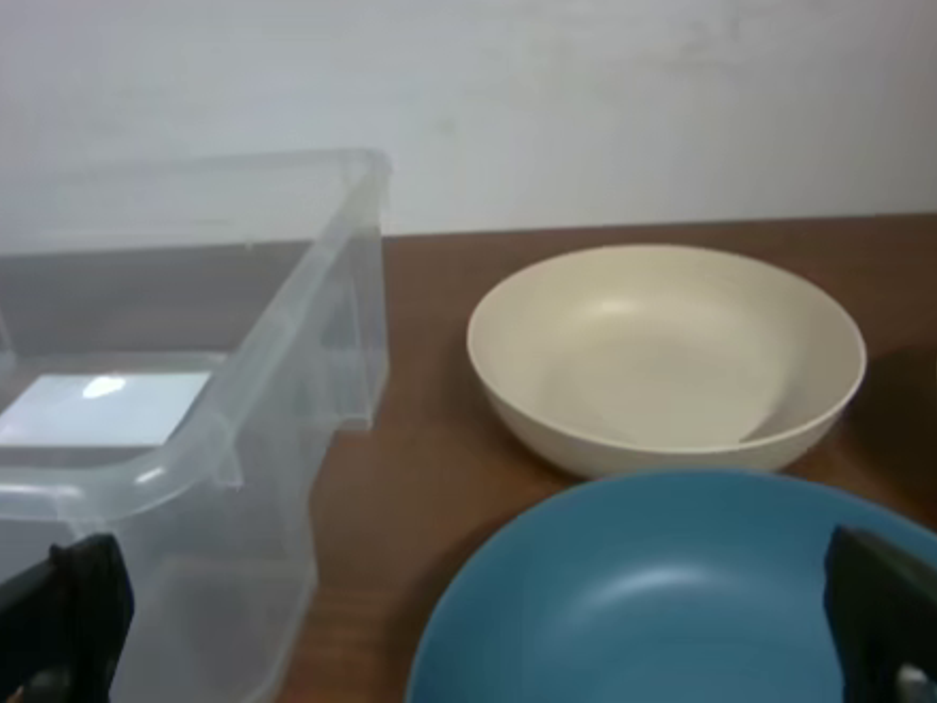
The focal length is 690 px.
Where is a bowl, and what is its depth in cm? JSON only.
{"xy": [667, 358], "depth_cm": 42.0}
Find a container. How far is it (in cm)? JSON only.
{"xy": [86, 344], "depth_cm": 47.8}
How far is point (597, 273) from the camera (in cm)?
45.8
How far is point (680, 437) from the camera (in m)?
0.361
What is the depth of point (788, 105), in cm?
54.6
